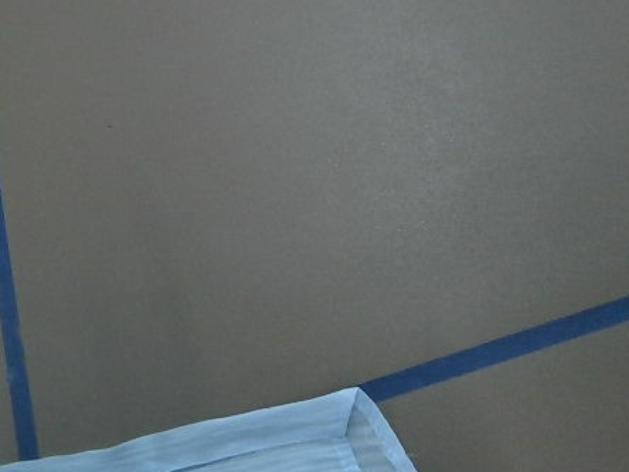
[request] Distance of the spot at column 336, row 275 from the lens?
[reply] 31.0cm.
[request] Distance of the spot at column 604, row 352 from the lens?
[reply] 28.0cm.
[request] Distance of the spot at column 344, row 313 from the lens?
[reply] 30.2cm.
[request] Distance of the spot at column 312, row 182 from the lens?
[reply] 33.2cm.
